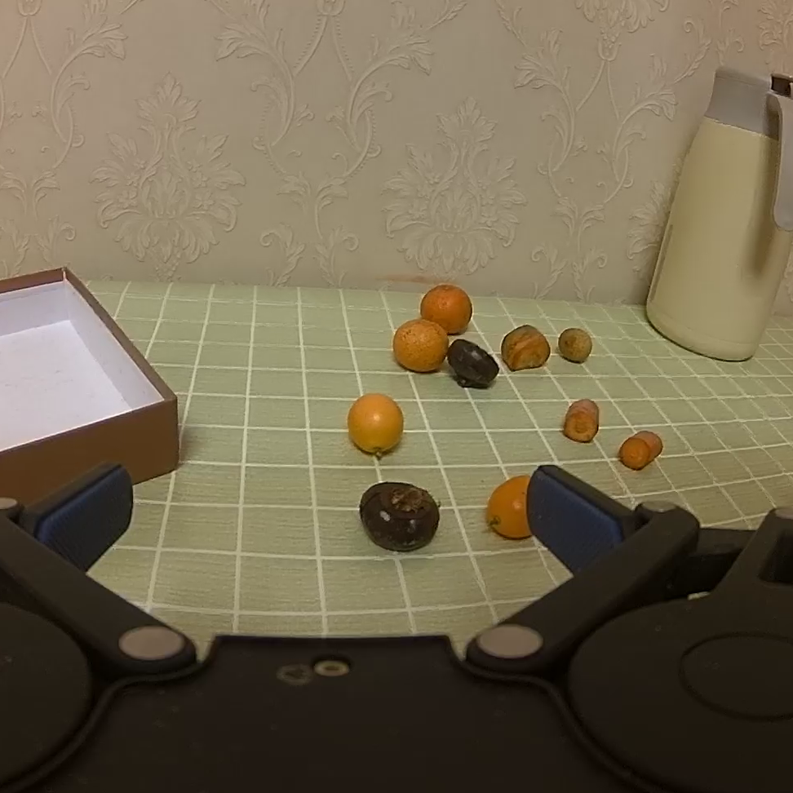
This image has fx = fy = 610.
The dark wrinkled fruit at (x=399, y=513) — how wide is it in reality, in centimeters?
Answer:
3.8 centimeters
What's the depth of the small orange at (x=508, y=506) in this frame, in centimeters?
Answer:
28.7 centimeters
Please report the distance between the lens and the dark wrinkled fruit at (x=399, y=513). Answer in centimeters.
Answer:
27.6 centimeters
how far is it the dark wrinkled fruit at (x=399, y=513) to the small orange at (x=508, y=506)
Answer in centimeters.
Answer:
5.8 centimeters
